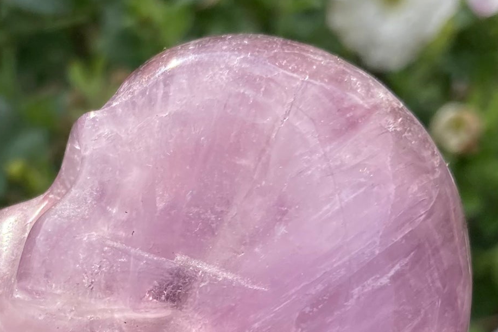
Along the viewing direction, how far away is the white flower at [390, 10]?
47.4cm.

